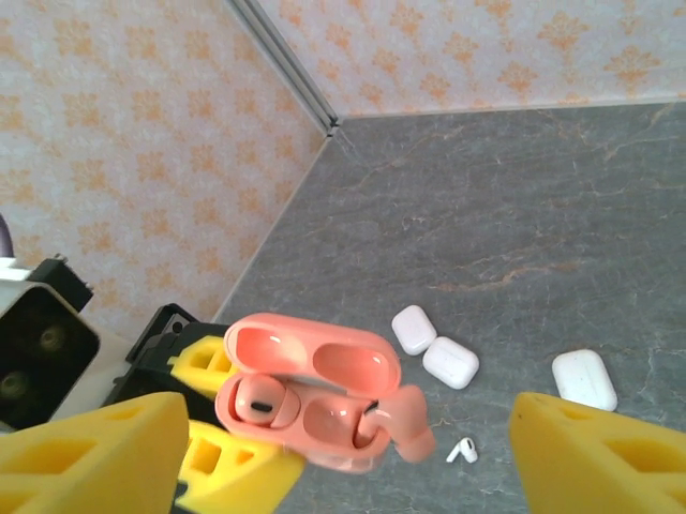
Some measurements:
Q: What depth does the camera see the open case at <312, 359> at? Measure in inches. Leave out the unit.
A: 5.3
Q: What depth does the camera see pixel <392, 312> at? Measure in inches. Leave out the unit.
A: 21.8
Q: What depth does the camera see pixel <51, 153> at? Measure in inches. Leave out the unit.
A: 23.3
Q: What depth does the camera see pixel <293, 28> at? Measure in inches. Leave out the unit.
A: 30.1
